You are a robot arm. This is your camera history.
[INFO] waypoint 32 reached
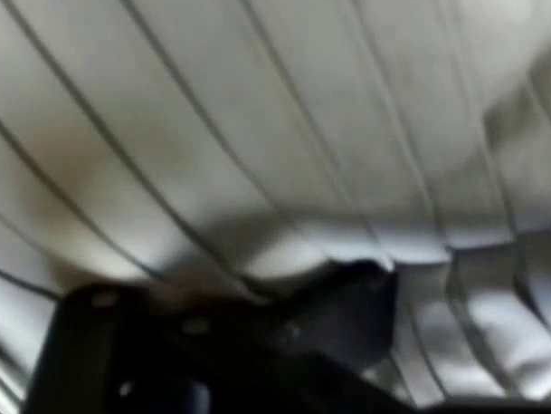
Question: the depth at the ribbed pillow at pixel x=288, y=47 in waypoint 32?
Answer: The ribbed pillow at pixel x=288, y=47 in waypoint 32 sits about 10.7 cm away.

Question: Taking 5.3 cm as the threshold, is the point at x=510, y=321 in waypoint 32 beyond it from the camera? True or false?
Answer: true

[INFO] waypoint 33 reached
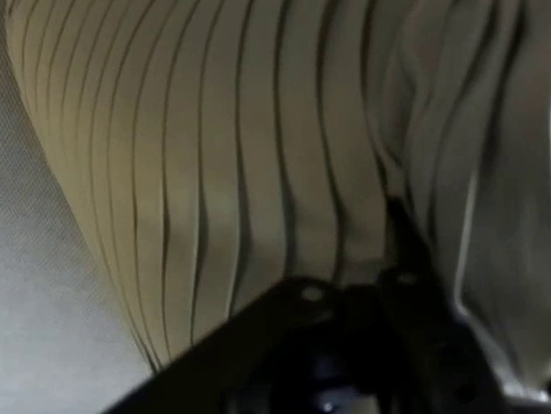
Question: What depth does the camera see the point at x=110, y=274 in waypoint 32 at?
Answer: Close to 12.5 cm.

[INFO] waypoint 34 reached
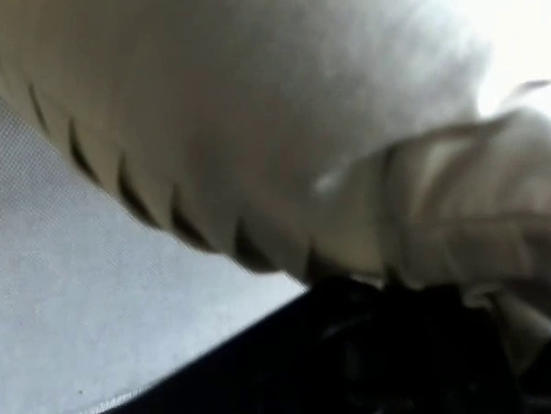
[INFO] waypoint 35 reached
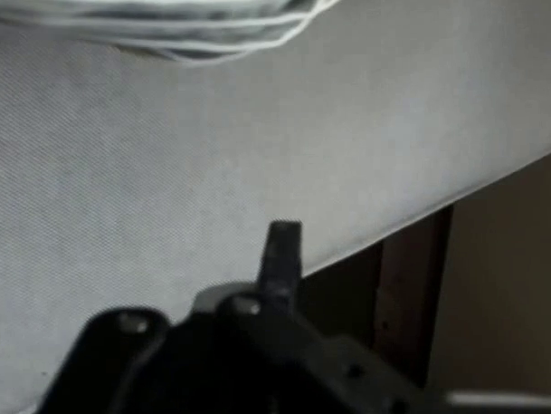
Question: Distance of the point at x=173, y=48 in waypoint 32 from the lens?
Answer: It's about 10.6 cm away.

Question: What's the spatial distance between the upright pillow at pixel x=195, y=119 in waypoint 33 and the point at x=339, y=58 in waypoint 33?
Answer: They're about 3.9 cm apart.

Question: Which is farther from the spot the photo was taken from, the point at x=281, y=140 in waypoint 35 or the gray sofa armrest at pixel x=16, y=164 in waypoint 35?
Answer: the point at x=281, y=140 in waypoint 35

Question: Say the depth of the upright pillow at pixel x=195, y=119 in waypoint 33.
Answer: Its depth is about 15.9 cm.

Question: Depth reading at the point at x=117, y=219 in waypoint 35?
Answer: 33.2 cm or so.

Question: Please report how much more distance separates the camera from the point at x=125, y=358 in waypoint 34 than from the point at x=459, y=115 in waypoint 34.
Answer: I'd say 26.2 cm.

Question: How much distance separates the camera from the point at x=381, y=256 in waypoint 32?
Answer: 12.9 cm, roughly.

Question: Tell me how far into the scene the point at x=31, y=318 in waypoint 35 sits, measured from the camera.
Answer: It's 32.7 cm away.

